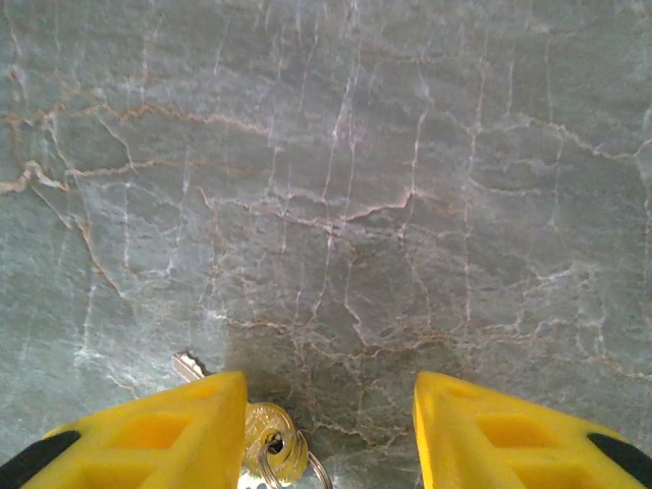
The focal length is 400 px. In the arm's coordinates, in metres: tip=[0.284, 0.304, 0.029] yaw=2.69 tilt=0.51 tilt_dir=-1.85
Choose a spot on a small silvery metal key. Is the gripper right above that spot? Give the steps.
Small silvery metal key: pixel (277, 453)
Where the gripper would land: (335, 376)
Error right in the picture ≈ -0.015 m
Error up in the picture ≈ -0.019 m
Picture right, in the arm's axes = (cos(yaw), sin(yaw)) = (cos(2.69), sin(2.69)) = (-0.900, 0.436)
Picture up, in the arm's axes = (-sin(yaw), cos(yaw)) = (-0.436, -0.900)
Move = error right × picture right + error up × picture up = -0.015 × (-0.900, 0.436) + (-0.019) × (-0.436, -0.900) = (0.022, 0.011) m
New position = tip + move = (0.284, 0.304) + (0.022, 0.011) = (0.306, 0.315) m
Length of the move = √(0.022² + 0.011²) = 0.025 m
Lined up (within 0.02 m)? 0.025 ≥ 0.02, so no
